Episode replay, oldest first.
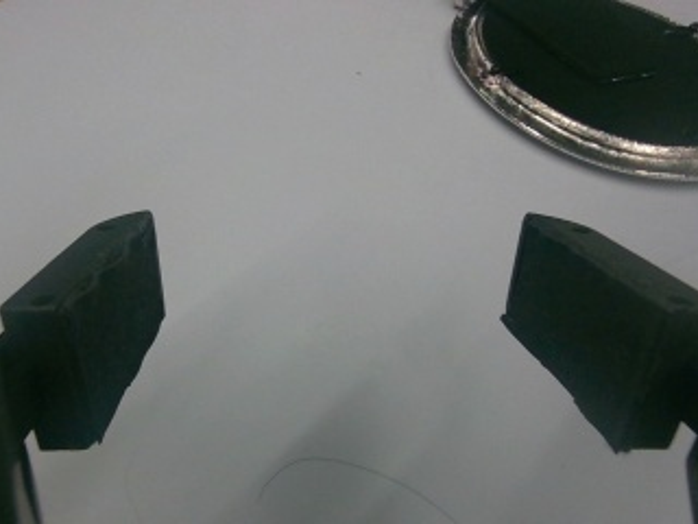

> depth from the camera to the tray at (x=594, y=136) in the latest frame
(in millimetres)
224
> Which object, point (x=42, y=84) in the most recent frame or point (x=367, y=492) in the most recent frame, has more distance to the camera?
point (x=42, y=84) in the most recent frame
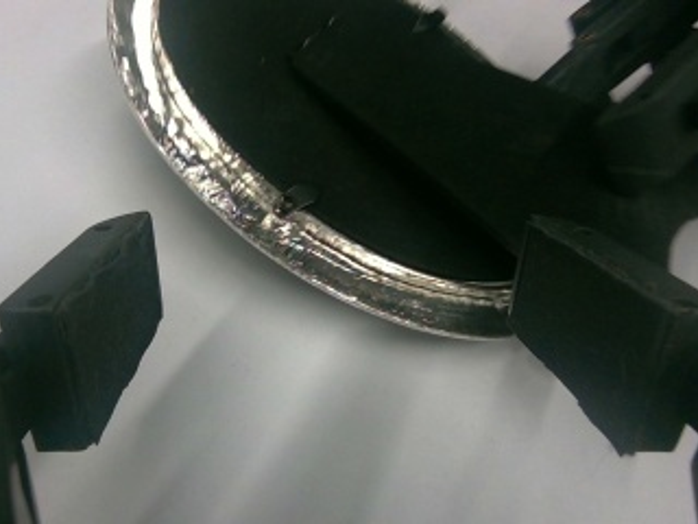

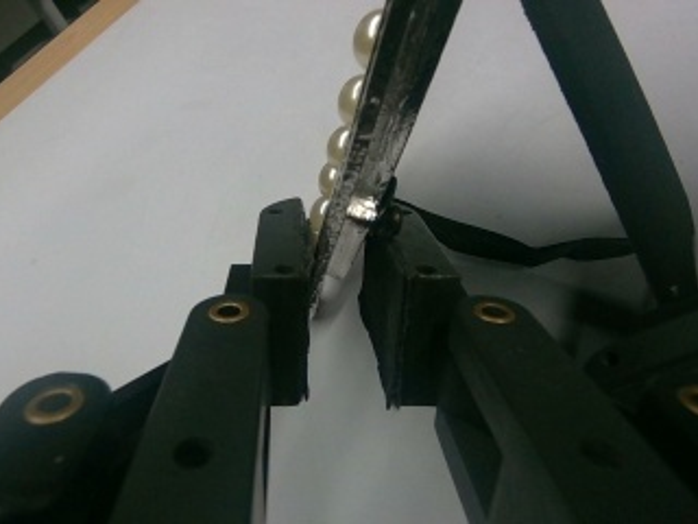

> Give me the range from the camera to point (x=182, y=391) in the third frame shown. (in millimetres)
61
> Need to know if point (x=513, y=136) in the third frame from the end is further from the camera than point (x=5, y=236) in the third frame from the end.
Yes
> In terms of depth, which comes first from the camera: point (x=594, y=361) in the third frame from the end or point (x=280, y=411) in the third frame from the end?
point (x=594, y=361) in the third frame from the end
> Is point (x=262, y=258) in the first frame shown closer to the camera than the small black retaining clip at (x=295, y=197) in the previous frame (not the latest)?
No
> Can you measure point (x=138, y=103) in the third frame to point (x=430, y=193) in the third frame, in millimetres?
190
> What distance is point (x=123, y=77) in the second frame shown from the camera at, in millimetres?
115
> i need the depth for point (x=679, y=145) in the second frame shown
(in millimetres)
129
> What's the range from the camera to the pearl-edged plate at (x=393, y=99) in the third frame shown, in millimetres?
80
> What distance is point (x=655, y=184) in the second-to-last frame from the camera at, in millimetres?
138
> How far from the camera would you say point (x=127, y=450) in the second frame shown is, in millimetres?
98
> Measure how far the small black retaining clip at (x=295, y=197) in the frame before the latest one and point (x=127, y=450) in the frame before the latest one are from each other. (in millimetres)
70
